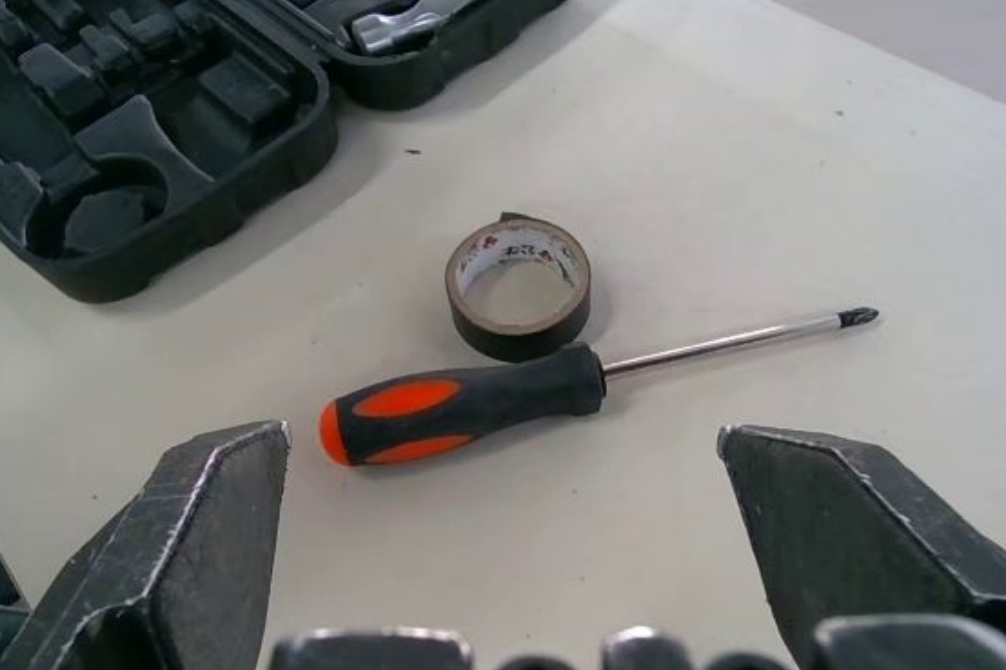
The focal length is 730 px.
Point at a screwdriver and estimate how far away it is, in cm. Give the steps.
Pixel: (422, 414)
Edge pixels: (322, 437), (877, 314)
Span in the image = sqrt((877 - 322)^2 + (437 - 314)^2) = 568 px
Real span ≈ 18.7 cm
Depth = focal length * real span / span in the image = 730 * 18.7 / 568 = 24.0 cm
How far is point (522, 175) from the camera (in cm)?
29.9
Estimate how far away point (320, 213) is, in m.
0.30
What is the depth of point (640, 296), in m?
0.26
